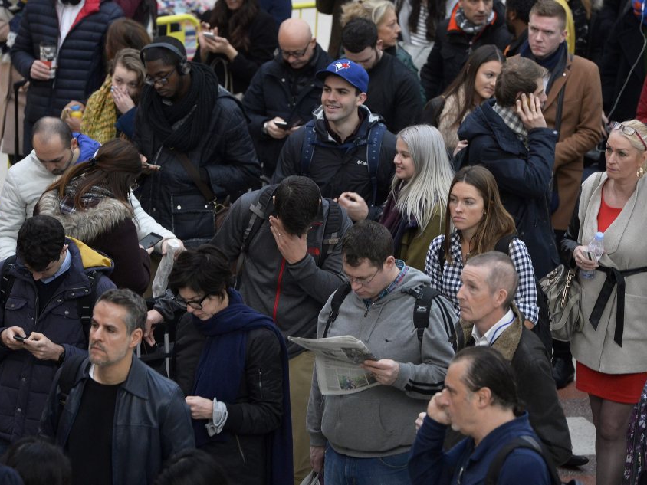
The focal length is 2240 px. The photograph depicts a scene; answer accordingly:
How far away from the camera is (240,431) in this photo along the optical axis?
974cm

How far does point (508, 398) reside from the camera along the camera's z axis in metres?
7.42

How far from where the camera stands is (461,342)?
9344 mm

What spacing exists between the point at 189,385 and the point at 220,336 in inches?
13.9

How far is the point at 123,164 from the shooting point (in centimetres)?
1179

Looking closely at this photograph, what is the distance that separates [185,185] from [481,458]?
6.60m

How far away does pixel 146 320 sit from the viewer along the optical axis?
33.1 ft

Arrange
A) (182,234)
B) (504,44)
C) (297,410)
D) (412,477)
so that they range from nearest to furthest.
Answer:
(412,477) < (297,410) < (182,234) < (504,44)

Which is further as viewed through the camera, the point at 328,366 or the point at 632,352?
the point at 632,352

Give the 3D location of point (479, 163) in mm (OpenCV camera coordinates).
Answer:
(861, -436, 12360)

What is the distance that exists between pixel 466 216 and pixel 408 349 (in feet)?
3.84

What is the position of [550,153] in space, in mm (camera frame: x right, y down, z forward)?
(1222, -478, 12040)

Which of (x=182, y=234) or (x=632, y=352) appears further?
(x=182, y=234)

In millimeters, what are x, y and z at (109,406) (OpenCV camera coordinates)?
(-864, 662, 9031)

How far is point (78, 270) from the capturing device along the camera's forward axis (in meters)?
10.4

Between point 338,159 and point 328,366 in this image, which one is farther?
point 338,159

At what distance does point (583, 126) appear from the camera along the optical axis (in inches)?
575

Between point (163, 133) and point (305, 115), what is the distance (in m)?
2.35

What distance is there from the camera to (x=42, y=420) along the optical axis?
9.33 metres

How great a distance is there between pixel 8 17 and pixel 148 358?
8476 mm

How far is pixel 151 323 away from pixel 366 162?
2734 millimetres

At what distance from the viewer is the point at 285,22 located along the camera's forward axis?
15906mm

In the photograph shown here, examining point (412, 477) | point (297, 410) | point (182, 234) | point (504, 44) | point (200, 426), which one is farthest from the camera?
point (504, 44)
